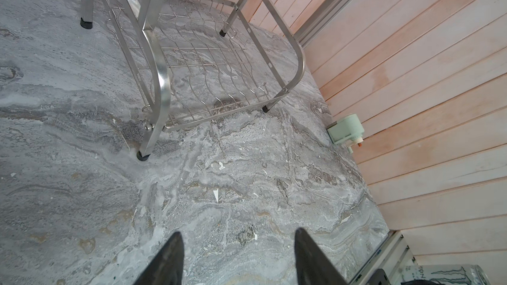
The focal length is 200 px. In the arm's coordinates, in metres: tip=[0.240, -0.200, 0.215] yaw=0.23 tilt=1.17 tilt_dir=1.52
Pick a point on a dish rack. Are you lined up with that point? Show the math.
Dish rack: pixel (197, 77)
Spot straight below the gripper: (140, 268)
Error right in the picture ≈ 0.030 m
Error up in the picture ≈ 0.313 m
Picture right, in the arm's axes = (cos(yaw), sin(yaw)) = (cos(0.23), sin(0.23)) = (0.974, 0.228)
Picture up, in the arm's axes = (-sin(yaw), cos(yaw)) = (-0.228, 0.974)
Move = error right · picture right + error up · picture up = 0.030 · (0.974, 0.228) + 0.313 · (-0.228, 0.974) = (-0.042, 0.312) m
Goal = tip + move = (0.240, -0.200) + (-0.042, 0.312) = (0.198, 0.112) m
Distance to move = √((-0.042)² + 0.312²) = 0.315 m
Lined up (within 0.02 m)? 0.315 ≥ 0.02, so no
